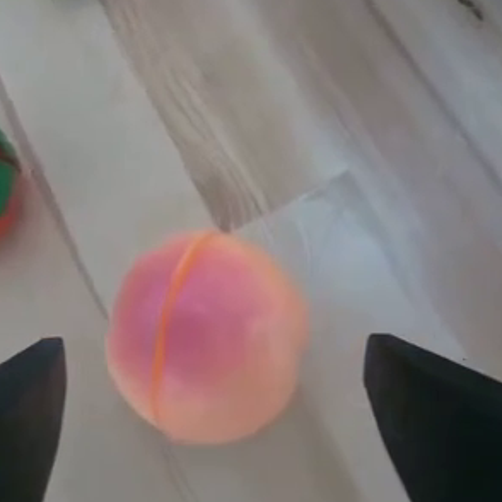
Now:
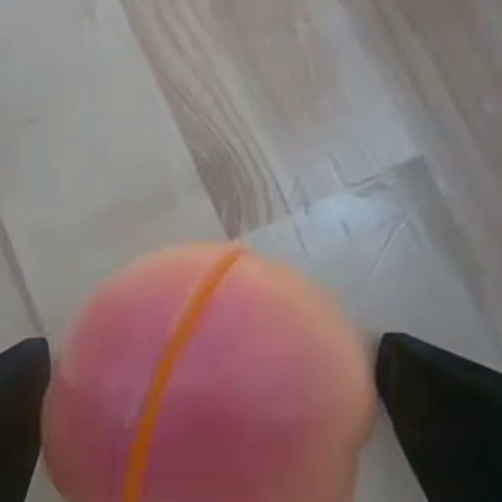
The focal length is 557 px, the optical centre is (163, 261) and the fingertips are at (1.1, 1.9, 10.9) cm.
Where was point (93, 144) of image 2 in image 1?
[128, 177]
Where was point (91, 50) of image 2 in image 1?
[123, 116]
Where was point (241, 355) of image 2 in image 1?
[220, 288]
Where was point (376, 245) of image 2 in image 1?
[321, 231]
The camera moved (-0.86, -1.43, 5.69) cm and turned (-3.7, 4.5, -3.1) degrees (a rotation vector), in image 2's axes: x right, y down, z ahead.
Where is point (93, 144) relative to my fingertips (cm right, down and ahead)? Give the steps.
Match in image 1: (128, 177)
Lens distortion: small
With the camera's turn undone = (128, 177) rotated by (3.7, -4.5, 3.1) degrees = (89, 136)
Shift in y = 136 - 144 = -8 px, too small to triangulate
Depth ≈ 12.3 cm
Right of the camera = (x - centre x) · depth / focal length = (93 - 163) · 12.3 / 557 = -1.5 cm
Down from the camera = (y - centre y) · depth / focal length = (144 - 261) · 12.3 / 557 = -2.6 cm
From the fingertips = (right, down, depth) - fingertips = (-1.5, -2.6, 12.3) - (1.1, 1.9, 10.9) = (-2.6, -4.5, 1.4) cm
Between the fingers? no
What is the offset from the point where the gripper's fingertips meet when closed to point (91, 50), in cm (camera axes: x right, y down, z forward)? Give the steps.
Match in image 1: (123, 116)
Lens distortion: small
With the camera's turn undone = (123, 116) rotated by (3.7, -4.5, 3.1) degrees = (87, 72)
Shift in y = 72 - 50 = 22 px
Pixels from centre = 72 - 261 = -189 px
Depth = (focal length · move down - pixels from centre · move ahead) / shift = (557 · (-1.43) - (-189) · 5.69) / 22 = (-796.51 - (-1075.41)) / 22 = 278.9 / 22 = 12.7 cm
Right of the camera = (x - centre x) · depth / focal length = (91 - 163) · 12.7 / 557 = -1.6 cm
Down from the camera = (y - centre y) · depth / focal length = (50 - 261) · 12.7 / 557 = -4.8 cm
From the fingertips = (right, down, depth) - fingertips = (-1.6, -4.8, 12.7) - (1.1, 1.9, 10.9) = (-2.7, -6.7, 1.8) cm
Between the fingers? no
